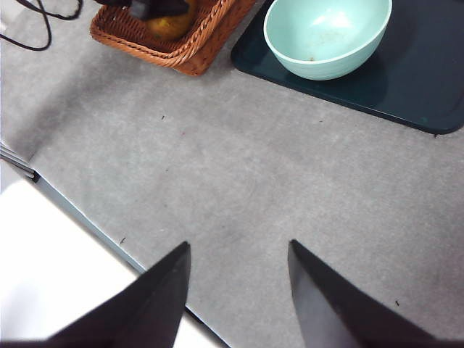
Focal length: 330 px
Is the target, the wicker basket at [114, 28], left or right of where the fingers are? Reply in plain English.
To center on the wicker basket at [114, 28], the arm must translate left.
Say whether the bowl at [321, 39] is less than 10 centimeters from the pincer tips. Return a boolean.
False
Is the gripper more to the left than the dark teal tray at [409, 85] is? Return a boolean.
True
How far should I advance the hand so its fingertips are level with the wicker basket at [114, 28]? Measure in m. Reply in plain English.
Along the tool axis, the wicker basket at [114, 28] sits beyond the tool tip by 0.402 meters.
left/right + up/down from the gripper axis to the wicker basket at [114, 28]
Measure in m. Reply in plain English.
To center the wicker basket at [114, 28] on the tool axis, the gripper moves 0.173 meters to the left and 0.094 meters up.
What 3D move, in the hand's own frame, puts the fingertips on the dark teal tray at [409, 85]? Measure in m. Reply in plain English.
In the tool frame, the offset from the fingertips to the dark teal tray at [409, 85] is 0.166 meters to the right, 0.036 meters up and 0.223 meters forward.
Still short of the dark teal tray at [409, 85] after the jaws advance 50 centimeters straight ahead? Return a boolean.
False
